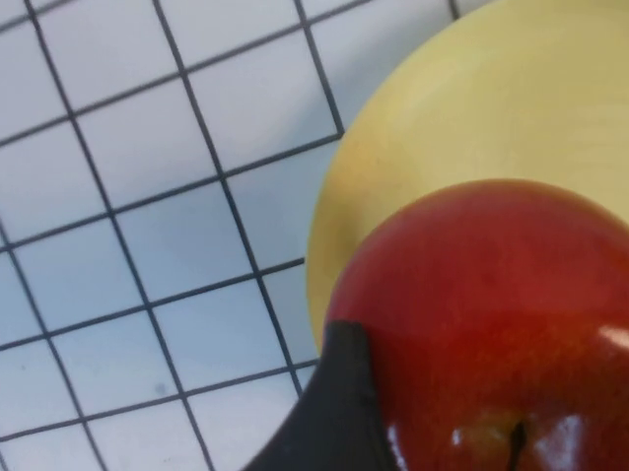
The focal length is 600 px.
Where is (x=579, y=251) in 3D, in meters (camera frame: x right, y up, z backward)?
(0.042, -0.003, -0.095)

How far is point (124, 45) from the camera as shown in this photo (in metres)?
0.226

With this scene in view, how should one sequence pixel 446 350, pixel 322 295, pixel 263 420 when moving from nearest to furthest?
1. pixel 446 350
2. pixel 322 295
3. pixel 263 420

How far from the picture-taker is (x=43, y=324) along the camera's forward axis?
252 mm

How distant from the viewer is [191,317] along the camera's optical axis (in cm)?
23.9

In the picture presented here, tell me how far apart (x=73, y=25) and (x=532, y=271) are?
0.202 m

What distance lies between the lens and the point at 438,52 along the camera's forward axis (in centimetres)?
18.9

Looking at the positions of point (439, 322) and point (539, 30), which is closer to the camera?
point (439, 322)

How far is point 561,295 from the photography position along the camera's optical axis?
3.60 inches

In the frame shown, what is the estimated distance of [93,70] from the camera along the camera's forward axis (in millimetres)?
230

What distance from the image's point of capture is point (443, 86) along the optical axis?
0.198 meters

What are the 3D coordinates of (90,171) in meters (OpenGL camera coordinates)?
(-0.088, 0.025, -0.236)

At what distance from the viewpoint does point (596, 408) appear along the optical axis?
87mm

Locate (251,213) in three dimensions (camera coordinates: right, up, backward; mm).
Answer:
(-24, 8, -227)

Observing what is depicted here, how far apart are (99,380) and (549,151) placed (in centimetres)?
19.7

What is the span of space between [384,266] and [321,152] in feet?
0.386

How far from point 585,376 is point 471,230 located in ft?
0.093

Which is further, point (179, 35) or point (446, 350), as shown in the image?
point (179, 35)

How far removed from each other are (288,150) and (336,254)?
0.142 feet

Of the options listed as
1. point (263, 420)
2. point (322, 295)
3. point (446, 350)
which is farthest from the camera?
point (263, 420)

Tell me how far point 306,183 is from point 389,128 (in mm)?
39

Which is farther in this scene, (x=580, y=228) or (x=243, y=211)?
(x=243, y=211)

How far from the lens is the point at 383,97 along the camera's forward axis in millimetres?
193
